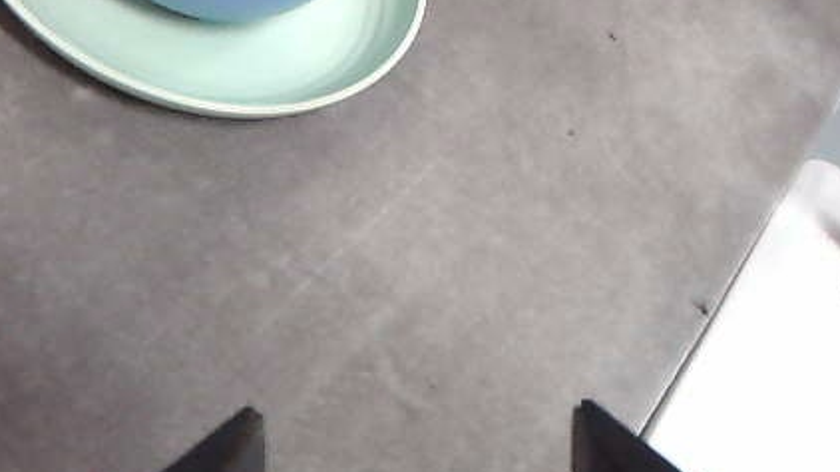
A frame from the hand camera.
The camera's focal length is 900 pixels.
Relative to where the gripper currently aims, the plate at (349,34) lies 3.4 centimetres to the left and 0.2 centimetres up.
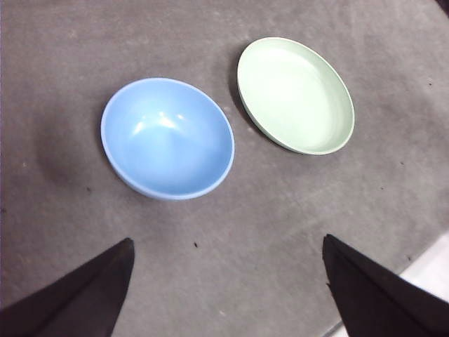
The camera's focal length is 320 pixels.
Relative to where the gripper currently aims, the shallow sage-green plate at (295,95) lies 10.1 centimetres to the right and 0.5 centimetres up.
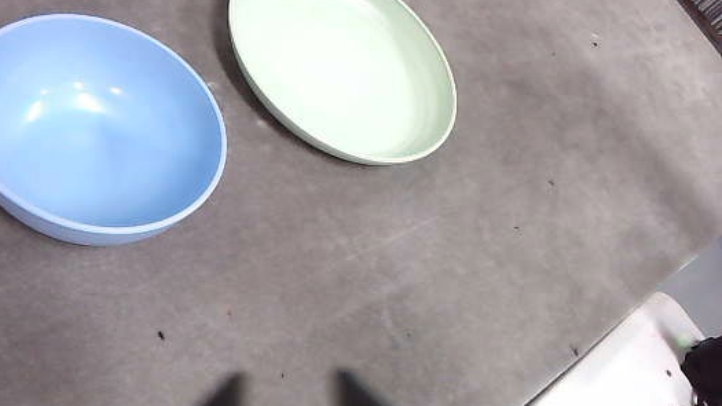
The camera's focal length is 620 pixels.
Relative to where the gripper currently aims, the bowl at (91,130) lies 12.0 centimetres to the left and 0.2 centimetres up.
